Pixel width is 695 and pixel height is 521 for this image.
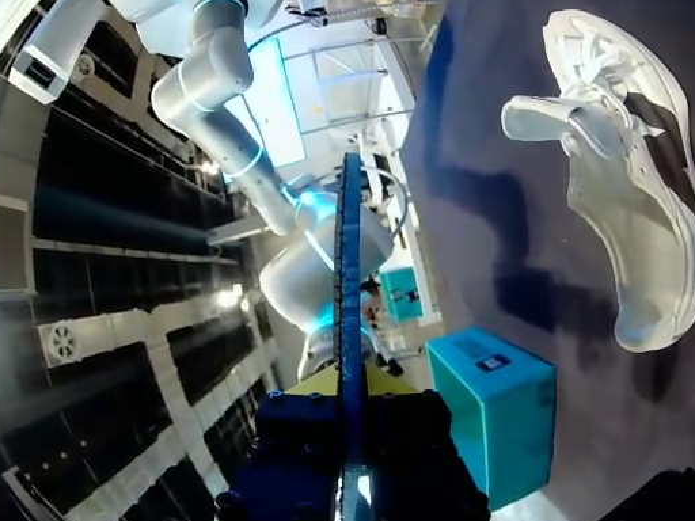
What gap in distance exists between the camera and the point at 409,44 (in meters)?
2.141

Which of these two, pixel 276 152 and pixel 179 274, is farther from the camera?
pixel 179 274

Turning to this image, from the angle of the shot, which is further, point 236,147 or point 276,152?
point 276,152

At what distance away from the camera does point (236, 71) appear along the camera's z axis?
1.203ft

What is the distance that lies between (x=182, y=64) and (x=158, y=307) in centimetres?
483.8

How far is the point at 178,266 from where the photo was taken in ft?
15.414

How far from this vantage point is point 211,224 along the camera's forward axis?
19.107 ft

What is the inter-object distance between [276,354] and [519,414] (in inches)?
290.58

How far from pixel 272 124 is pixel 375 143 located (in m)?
2.153

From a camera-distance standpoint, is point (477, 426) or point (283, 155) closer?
point (477, 426)

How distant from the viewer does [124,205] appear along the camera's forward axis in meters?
3.578

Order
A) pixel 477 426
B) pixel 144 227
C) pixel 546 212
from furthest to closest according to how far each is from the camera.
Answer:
pixel 144 227 → pixel 477 426 → pixel 546 212

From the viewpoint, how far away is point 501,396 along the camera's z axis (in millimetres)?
345

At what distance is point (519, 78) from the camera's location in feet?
0.898

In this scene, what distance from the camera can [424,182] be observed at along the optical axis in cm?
85.3

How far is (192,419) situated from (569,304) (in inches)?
220.74

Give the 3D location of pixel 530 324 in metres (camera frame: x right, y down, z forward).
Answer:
(0.316, 0.114, 0.418)

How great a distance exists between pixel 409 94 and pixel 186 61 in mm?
2746

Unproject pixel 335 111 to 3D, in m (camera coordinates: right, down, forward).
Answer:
(-0.166, -2.039, 3.574)

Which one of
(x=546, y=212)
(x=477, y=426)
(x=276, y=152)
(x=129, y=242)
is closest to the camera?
(x=546, y=212)

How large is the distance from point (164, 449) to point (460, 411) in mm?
4889

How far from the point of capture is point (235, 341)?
5.947 metres

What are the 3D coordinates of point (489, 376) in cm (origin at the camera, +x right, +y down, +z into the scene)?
(23.4, 19.4, 40.8)
